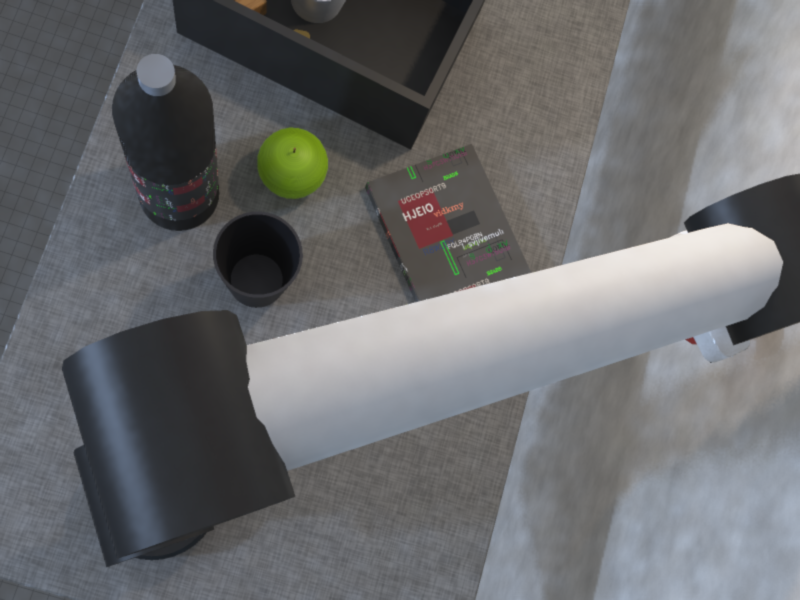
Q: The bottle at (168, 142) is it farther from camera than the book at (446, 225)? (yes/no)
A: no
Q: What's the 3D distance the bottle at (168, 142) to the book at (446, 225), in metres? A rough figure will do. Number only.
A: 0.37
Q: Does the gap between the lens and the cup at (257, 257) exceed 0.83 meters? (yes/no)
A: yes
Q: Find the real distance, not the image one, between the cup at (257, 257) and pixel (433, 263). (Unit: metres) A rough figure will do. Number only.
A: 0.19
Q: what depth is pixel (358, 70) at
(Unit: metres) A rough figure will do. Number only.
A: 1.06
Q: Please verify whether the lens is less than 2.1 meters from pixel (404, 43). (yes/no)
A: yes
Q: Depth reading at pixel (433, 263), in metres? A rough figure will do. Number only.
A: 1.13
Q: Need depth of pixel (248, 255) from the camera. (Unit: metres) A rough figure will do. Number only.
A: 1.11
